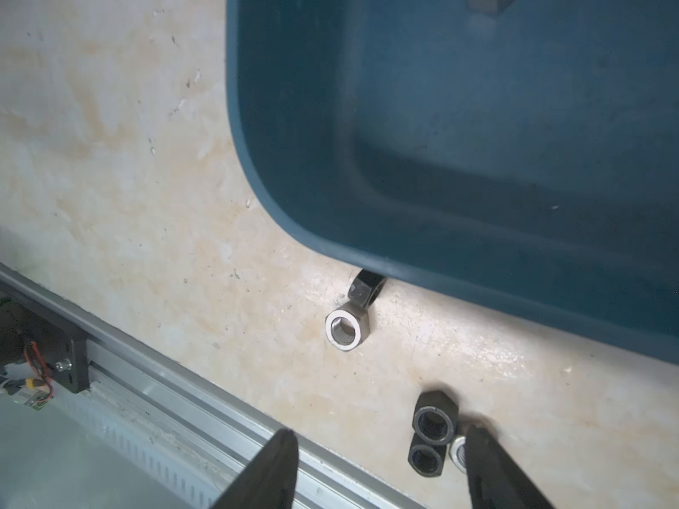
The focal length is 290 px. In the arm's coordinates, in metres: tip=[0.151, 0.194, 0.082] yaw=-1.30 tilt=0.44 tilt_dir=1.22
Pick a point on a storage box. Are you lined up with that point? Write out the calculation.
Storage box: at (289, 132)
Going straight down, the gripper lands at: (432, 338)
Error right in the image: about -0.053 m
Error up in the image: about 0.098 m
Image right, in the arm's axes = (cos(yaw), sin(yaw)) = (cos(-1.30), sin(-1.30)) = (0.267, -0.964)
Image up, in the arm's axes = (-sin(yaw), cos(yaw)) = (0.964, 0.267)
Move = error right * image right + error up * image up = -0.053 * (0.267, -0.964) + 0.098 * (0.964, 0.267) = (0.080, 0.077) m
New position = tip + move = (0.151, 0.194) + (0.080, 0.077) = (0.231, 0.271) m
Length of the move = sqrt(0.080^2 + 0.077^2) = 0.111 m
Lined up (within 0.02 m)? 0.111 >= 0.02, so no
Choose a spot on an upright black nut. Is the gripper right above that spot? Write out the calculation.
Upright black nut: at (367, 288)
Going straight down, the gripper lands at: (432, 338)
Error right in the image: about -0.031 m
Error up in the image: about 0.029 m
Image right, in the arm's axes = (cos(yaw), sin(yaw)) = (cos(-1.30), sin(-1.30)) = (0.267, -0.964)
Image up, in the arm's axes = (-sin(yaw), cos(yaw)) = (0.964, 0.267)
Move = error right * image right + error up * image up = -0.031 * (0.267, -0.964) + 0.029 * (0.964, 0.267) = (0.020, 0.038) m
New position = tip + move = (0.151, 0.194) + (0.020, 0.038) = (0.171, 0.232) m
Length of the move = sqrt(0.020^2 + 0.038^2) = 0.043 m
Lined up (within 0.02 m)? 0.043 >= 0.02, so no
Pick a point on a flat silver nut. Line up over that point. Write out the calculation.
Flat silver nut: at (347, 327)
Going straight down, the gripper lands at: (432, 338)
Error right in the image: about -0.052 m
Error up in the image: about 0.000 m
Image right, in the arm's axes = (cos(yaw), sin(yaw)) = (cos(-1.30), sin(-1.30)) = (0.267, -0.964)
Image up, in the arm's axes = (-sin(yaw), cos(yaw)) = (0.964, 0.267)
Move = error right * image right + error up * image up = -0.052 * (0.267, -0.964) + 0.000 * (0.964, 0.267) = (-0.014, 0.050) m
New position = tip + move = (0.151, 0.194) + (-0.014, 0.050) = (0.137, 0.244) m
Length of the move = sqrt((-0.014)^2 + 0.050^2) = 0.052 m
Lined up to begin with (within 0.02 m)? 0.052 >= 0.02, so no
